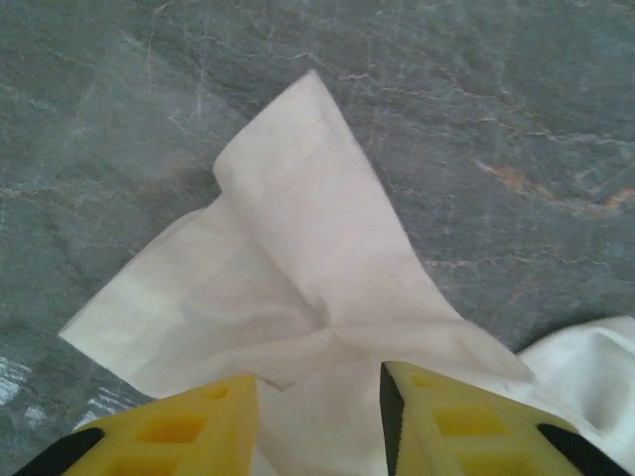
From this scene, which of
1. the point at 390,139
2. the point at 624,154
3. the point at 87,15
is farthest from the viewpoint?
the point at 624,154

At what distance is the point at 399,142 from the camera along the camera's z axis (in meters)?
0.176

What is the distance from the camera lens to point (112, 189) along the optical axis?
144 mm

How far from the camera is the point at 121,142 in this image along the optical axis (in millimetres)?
143

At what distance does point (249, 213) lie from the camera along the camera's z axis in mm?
149

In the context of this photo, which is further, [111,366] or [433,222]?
[433,222]

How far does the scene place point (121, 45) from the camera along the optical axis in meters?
0.140

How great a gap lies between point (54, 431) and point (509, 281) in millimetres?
215

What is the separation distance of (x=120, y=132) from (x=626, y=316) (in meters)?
0.286

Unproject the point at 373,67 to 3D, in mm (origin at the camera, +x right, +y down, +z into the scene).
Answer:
(27, -74, 169)

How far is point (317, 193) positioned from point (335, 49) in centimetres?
6.4

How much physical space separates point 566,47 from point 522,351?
16.1 centimetres

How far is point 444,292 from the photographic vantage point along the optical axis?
0.192 metres

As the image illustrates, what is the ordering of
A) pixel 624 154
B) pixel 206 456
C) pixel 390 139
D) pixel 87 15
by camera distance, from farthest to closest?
pixel 624 154, pixel 390 139, pixel 87 15, pixel 206 456

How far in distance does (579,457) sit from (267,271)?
0.382 feet

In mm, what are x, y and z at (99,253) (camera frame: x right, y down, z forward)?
(-79, 5, 144)

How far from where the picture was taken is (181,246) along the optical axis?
150mm

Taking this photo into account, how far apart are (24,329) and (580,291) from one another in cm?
26.8

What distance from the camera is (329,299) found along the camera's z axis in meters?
0.158

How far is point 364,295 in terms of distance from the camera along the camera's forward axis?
0.163m

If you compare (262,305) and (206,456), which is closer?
(206,456)

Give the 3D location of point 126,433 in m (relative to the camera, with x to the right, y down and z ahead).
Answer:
(-0.031, 0.032, 0.063)

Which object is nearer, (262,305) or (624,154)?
(262,305)
